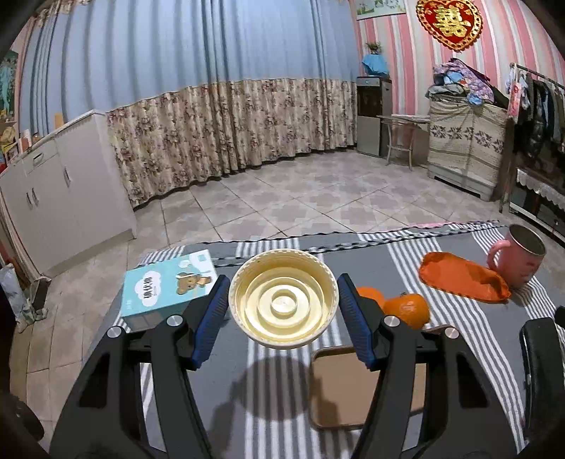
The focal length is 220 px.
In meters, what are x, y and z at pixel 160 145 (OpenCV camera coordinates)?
(-1.098, -0.710, 1.657)

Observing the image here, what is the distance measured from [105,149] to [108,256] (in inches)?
28.27

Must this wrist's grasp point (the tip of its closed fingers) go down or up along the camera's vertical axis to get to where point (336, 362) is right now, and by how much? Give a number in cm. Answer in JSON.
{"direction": "down", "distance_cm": 8.4}

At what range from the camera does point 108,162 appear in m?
1.043

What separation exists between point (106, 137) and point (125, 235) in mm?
723

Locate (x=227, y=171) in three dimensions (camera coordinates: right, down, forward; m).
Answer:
(-0.549, -0.532, 2.104)

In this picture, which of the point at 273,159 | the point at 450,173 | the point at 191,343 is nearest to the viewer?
the point at 191,343

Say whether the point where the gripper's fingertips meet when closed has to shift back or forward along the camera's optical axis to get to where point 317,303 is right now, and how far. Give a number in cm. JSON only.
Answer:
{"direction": "back", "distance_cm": 2.0}

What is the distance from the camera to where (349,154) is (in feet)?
8.501

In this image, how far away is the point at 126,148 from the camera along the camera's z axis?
1.445 m

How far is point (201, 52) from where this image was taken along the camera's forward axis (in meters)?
1.432

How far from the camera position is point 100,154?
946mm

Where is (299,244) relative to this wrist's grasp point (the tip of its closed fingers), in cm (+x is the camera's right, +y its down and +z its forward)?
(2.4, -0.7, 17.2)

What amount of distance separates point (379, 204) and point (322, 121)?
1.531 metres

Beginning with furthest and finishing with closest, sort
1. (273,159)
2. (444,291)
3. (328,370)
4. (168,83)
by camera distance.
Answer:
(273,159) → (168,83) → (444,291) → (328,370)

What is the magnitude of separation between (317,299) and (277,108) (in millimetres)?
2393

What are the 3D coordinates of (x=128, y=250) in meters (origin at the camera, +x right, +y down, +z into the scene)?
(-1.012, 0.172, 1.173)

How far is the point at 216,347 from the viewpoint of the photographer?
179 millimetres

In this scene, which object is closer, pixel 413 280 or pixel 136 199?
pixel 413 280

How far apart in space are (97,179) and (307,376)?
1.516 metres

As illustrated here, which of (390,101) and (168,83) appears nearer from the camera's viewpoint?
(168,83)

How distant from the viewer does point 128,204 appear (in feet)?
4.496

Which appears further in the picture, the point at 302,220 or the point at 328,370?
the point at 302,220

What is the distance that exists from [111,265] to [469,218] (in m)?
2.449

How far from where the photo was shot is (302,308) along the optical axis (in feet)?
0.358

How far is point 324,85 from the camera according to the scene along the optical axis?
2.201 metres

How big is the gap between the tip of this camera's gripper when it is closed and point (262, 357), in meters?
0.095
